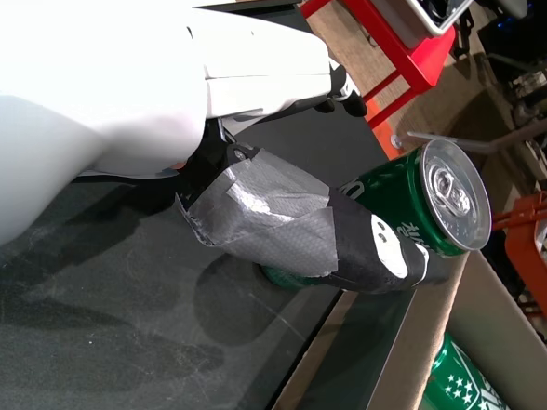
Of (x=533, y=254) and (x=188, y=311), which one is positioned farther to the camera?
(x=533, y=254)

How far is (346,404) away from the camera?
18.0 centimetres

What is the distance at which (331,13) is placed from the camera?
1779 millimetres

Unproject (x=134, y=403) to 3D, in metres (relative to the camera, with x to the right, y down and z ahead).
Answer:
(-0.069, 0.098, 0.183)

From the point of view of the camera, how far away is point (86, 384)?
0.174 metres

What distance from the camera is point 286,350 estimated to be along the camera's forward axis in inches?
9.45

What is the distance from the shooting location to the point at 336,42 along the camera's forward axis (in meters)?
1.726

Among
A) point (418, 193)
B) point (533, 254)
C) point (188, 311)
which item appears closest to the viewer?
point (418, 193)

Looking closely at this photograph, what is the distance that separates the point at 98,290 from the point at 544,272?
4.292 feet

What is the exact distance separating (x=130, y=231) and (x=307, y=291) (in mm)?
129

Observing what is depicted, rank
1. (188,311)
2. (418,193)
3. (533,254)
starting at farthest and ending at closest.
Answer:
(533,254) → (188,311) → (418,193)

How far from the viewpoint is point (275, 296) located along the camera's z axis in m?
0.249

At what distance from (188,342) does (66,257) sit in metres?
0.077

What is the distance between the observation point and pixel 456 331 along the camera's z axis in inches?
10.46

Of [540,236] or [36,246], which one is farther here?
[540,236]

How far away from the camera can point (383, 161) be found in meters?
0.372

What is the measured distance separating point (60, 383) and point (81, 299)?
0.037m

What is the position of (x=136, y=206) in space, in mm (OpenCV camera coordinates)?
(-78, 1, 213)

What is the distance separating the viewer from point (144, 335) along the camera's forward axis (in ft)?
0.640

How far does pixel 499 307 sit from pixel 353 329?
10.2 centimetres

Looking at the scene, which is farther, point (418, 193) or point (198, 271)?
point (198, 271)

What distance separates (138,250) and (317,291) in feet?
0.429

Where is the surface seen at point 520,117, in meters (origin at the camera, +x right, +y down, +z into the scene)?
(1.994, -0.708, 2.877)
